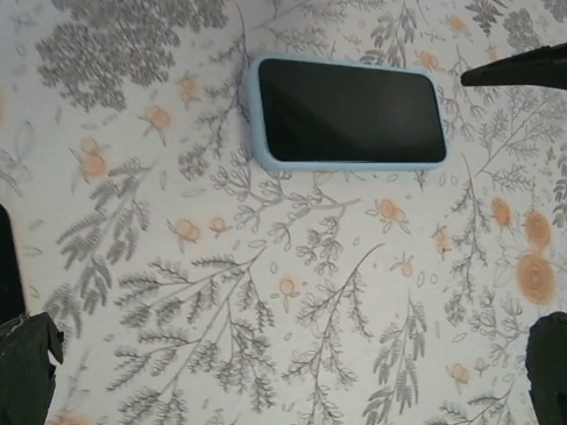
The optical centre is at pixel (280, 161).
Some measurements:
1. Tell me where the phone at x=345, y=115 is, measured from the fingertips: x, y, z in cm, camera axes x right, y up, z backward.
4.2, 6.5, -24.3
